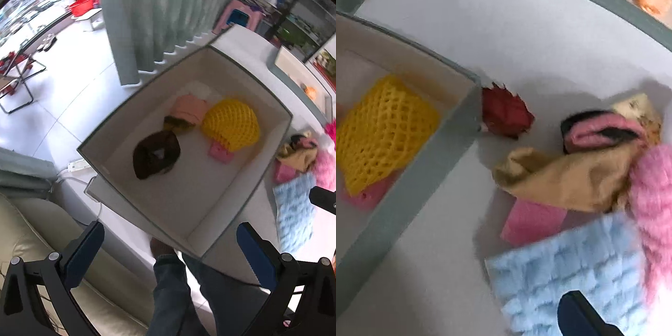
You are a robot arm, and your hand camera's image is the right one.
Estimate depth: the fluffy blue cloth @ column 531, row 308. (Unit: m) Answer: 0.224 meters
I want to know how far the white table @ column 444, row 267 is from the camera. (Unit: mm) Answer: 249 millimeters
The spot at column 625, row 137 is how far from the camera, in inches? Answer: 8.7 inches
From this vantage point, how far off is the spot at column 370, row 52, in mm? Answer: 258 millimeters
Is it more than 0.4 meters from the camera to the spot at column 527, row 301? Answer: nope
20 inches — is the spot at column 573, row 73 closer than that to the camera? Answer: yep
